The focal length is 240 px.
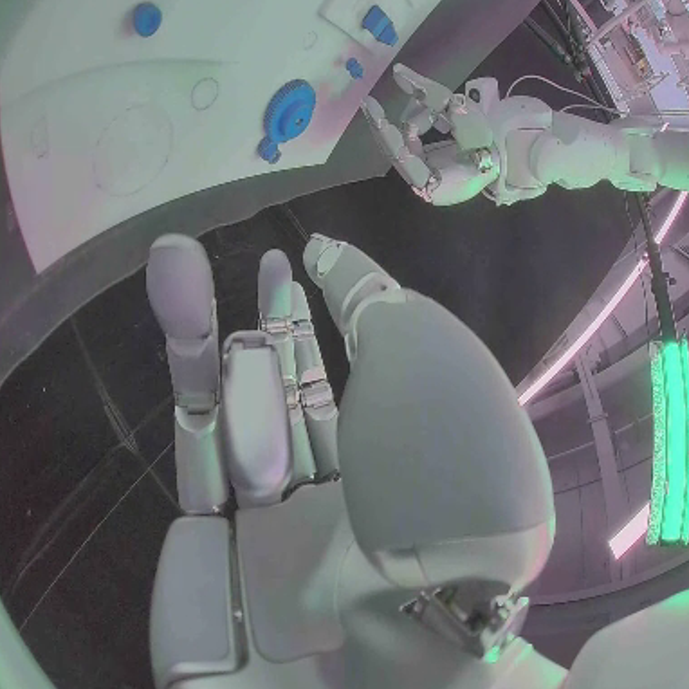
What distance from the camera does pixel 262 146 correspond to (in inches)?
8.75

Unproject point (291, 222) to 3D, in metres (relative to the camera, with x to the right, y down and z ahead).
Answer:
(-0.204, -0.366, 0.866)

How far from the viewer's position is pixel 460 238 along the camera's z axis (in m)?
0.825

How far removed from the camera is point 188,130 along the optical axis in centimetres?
14.4

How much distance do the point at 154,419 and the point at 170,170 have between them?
651 millimetres

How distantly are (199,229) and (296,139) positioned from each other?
0.501ft

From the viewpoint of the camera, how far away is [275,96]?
0.183 meters

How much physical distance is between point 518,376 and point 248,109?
1250 millimetres

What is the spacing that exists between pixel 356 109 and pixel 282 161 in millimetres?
136

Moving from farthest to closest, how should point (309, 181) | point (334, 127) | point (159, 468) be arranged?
point (159, 468)
point (309, 181)
point (334, 127)

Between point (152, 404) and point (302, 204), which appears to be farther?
point (302, 204)

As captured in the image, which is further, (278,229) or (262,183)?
(278,229)

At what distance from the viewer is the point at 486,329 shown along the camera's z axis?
92.9 cm

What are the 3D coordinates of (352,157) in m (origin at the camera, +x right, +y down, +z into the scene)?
(0.013, -0.308, 0.446)

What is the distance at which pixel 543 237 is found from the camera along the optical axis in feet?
2.391

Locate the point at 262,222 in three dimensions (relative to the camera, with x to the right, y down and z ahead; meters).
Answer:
(-0.293, -0.341, 0.795)

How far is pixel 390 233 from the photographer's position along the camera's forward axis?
88.2cm

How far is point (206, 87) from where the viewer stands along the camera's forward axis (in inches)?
4.94

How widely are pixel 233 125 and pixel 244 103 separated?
0.065ft

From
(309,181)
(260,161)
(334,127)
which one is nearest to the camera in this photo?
(260,161)

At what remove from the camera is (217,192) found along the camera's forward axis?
23.6cm

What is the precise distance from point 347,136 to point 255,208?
186 millimetres
